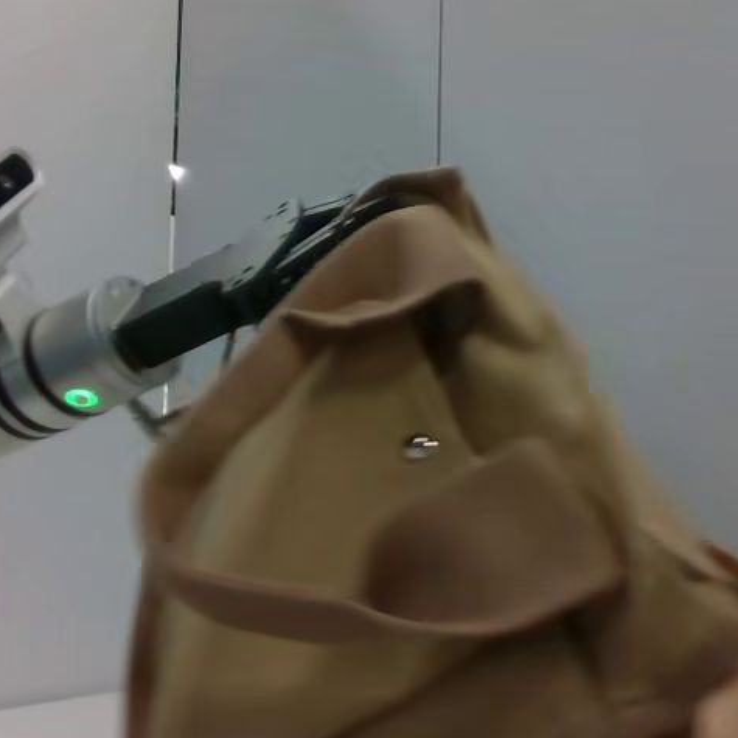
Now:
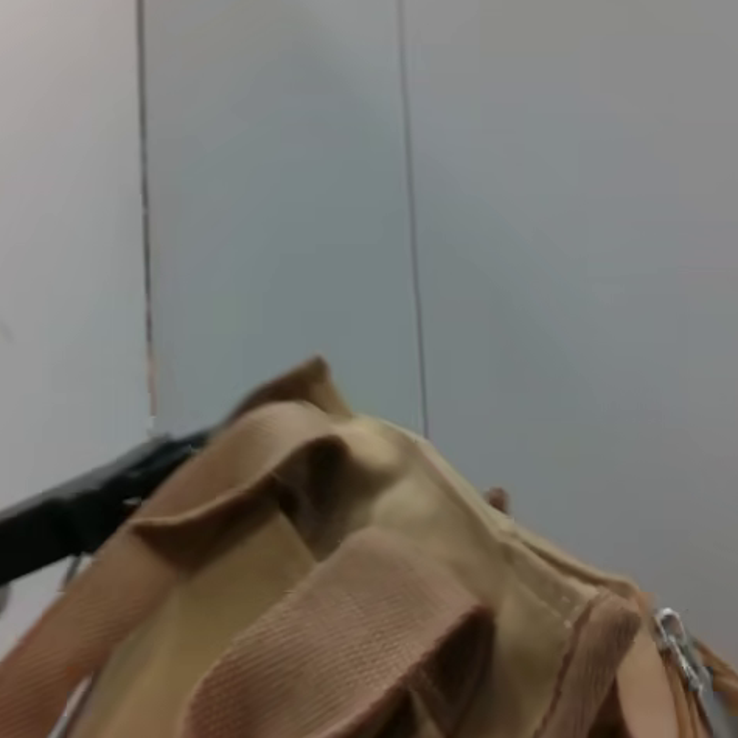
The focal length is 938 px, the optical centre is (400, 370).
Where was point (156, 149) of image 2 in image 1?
[184, 114]
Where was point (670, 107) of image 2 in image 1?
[692, 124]
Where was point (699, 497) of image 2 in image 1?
[685, 497]
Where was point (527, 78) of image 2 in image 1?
[557, 81]
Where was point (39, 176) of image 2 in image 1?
[70, 131]
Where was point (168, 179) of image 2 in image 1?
[194, 144]
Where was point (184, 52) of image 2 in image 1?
[220, 20]
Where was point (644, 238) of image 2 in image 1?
[655, 247]
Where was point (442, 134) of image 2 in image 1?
[469, 127]
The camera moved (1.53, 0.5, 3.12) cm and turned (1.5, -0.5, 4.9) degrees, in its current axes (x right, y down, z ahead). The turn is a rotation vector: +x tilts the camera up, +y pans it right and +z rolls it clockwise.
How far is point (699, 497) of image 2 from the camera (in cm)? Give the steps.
In image 1: (685, 497)
Lens distortion: small
Corrected for the turn = (685, 497) rotated by (-1.5, 0.5, -4.9) degrees = (706, 497)
Parallax in x = 706 - 699 = 7 px, too small to triangulate
Depth ≈ 63.0 cm
